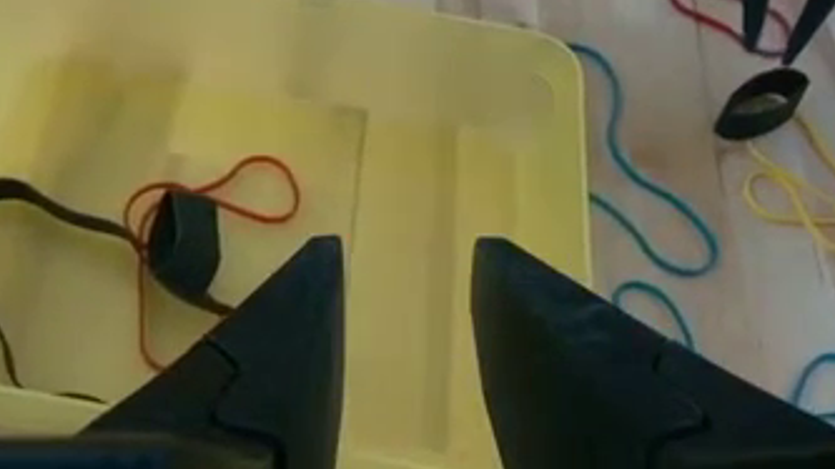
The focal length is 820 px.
The left/right gap between the gripper fingers and the translucent yellow bin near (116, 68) measures 11.5 cm left.
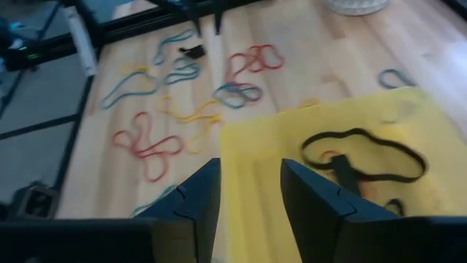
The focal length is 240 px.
The left/right gap between the gripper fingers and the translucent yellow bin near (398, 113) measures 21.2 cm right.
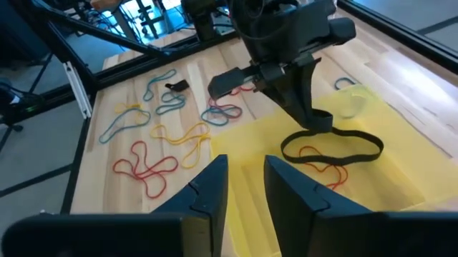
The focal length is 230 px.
The left/right gap between the gripper fingers and the translucent yellow bin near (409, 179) measures 23.0 cm right.
